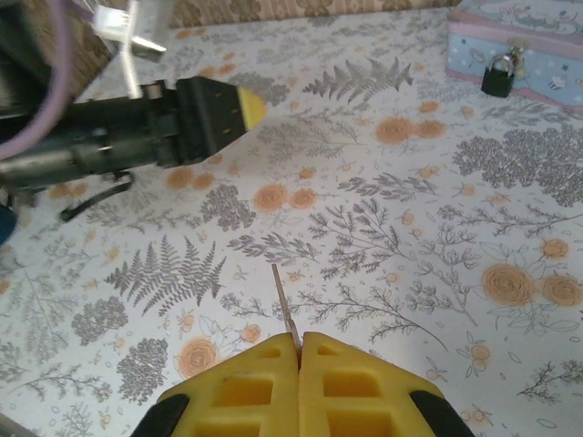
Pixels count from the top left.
Between the floral tablecloth @ 364,228 and point 301,83, the greater distance from the camera belongs to point 301,83.
In camera coordinates, point 226,302 has a depth of 369 millimeters.
Comparing how far point 396,236 and point 538,328 are from the camera, the farther is point 396,236.
A string stretched from the floral tablecloth @ 364,228 to point 31,72 would measure 301 millimeters.
Point 144,93 is at a depth of 257 millimeters.
The depth of point 31,72 is 218 millimeters.
The 3D distance between point 301,83 and point 396,236 comes to 299 millimeters.
